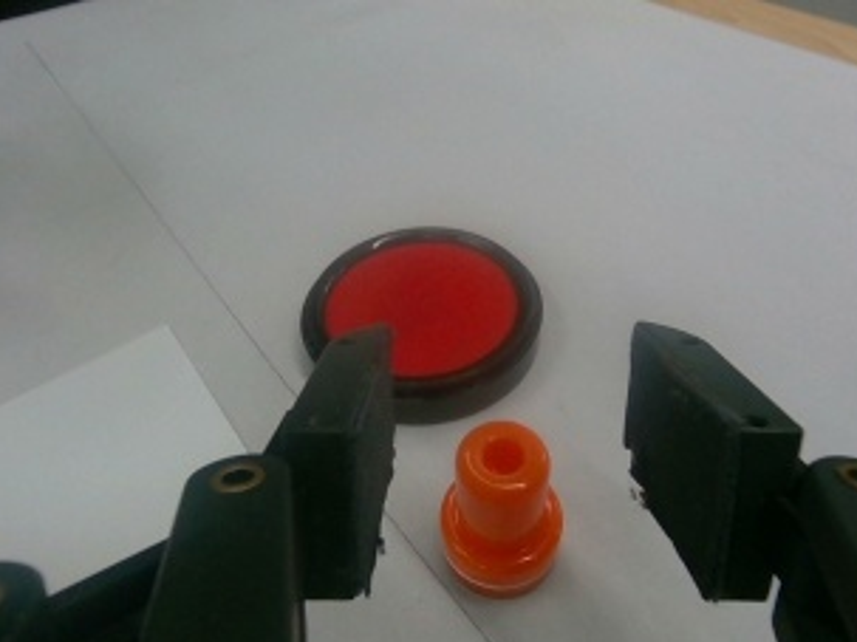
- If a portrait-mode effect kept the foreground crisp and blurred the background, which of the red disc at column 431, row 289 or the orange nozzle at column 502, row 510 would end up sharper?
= the orange nozzle
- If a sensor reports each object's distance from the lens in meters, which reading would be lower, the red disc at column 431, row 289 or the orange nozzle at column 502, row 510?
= the orange nozzle
